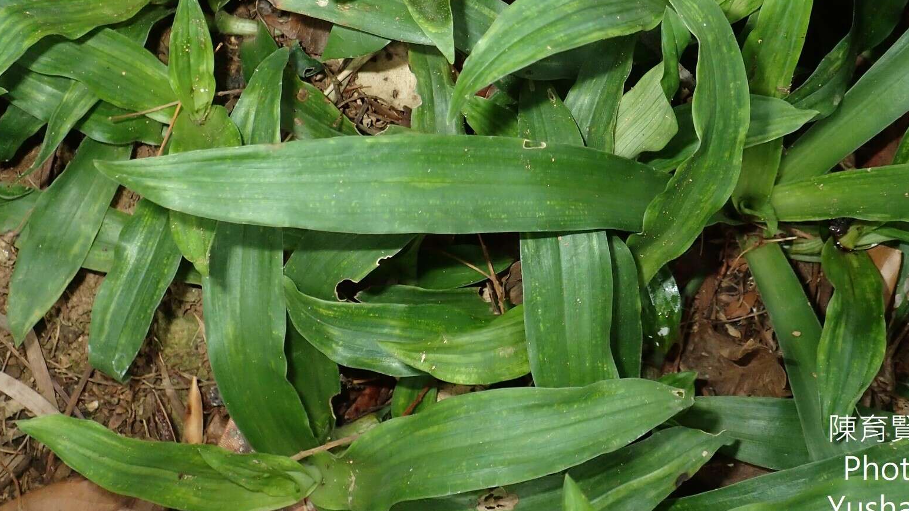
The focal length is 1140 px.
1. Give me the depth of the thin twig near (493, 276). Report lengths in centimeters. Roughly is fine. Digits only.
39
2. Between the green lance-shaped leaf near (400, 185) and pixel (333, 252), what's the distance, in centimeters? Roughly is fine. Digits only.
6
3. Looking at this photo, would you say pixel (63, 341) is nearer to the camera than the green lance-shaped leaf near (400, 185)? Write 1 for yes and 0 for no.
0
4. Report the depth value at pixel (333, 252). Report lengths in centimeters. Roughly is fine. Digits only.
37
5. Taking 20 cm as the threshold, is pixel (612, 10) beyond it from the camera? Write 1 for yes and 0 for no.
1
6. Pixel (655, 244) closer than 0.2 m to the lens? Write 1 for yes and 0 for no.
0
